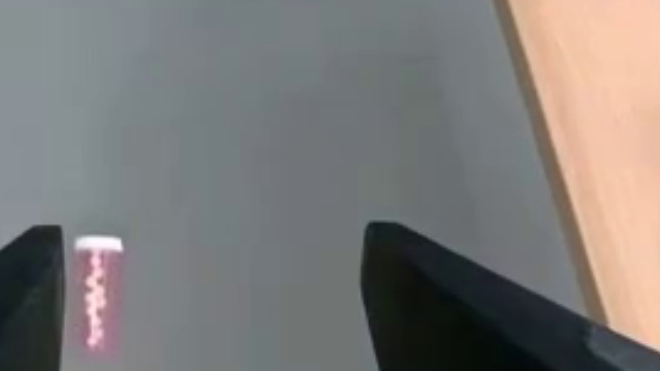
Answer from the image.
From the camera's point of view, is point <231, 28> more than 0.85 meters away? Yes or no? No
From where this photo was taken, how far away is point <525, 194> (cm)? About 53.1 centimeters
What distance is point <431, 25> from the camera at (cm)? About 54.5 centimeters
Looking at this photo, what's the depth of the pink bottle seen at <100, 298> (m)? About 0.443 meters
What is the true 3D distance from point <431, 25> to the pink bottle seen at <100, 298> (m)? About 0.275 meters
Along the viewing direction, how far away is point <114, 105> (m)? About 0.476 meters
